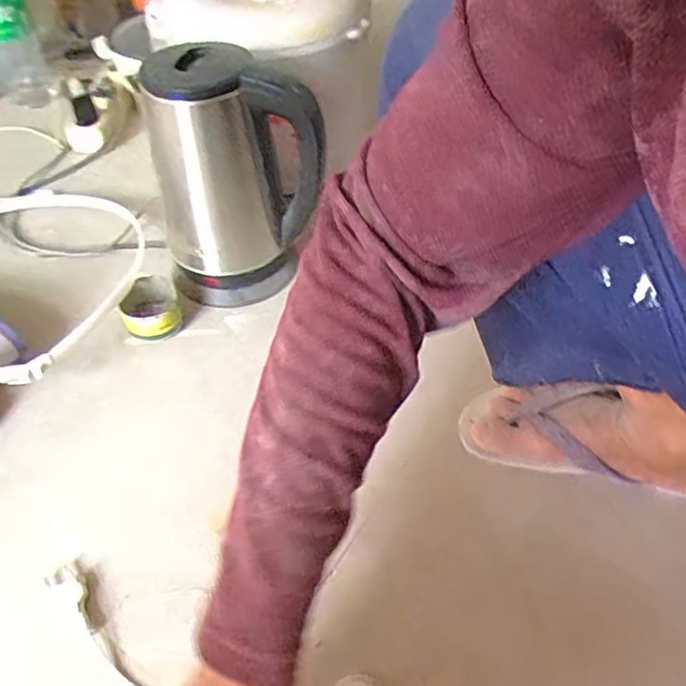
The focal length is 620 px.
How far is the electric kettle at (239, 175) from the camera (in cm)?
67.7
